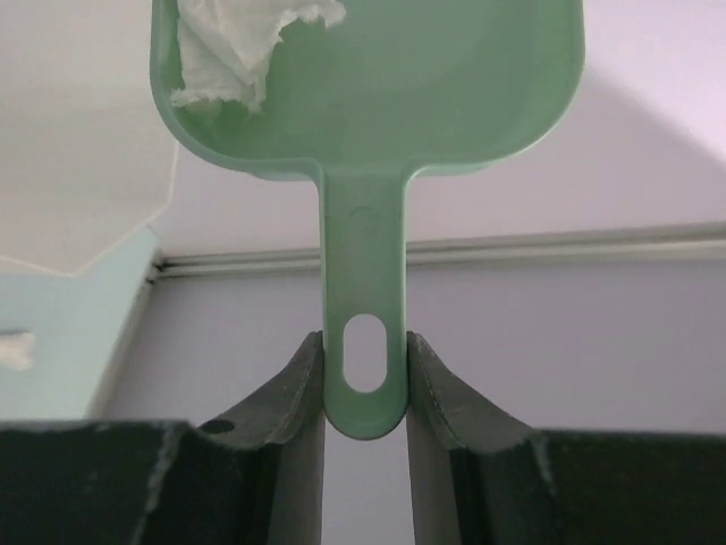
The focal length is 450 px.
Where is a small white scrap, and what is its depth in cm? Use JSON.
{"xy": [14, 350], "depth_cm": 46.0}
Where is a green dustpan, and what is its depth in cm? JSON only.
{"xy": [374, 102], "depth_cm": 15.2}
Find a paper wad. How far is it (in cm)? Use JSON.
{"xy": [227, 51], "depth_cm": 13.9}
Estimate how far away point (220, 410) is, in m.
0.074
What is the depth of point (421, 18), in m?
0.152
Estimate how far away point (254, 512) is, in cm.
5.9
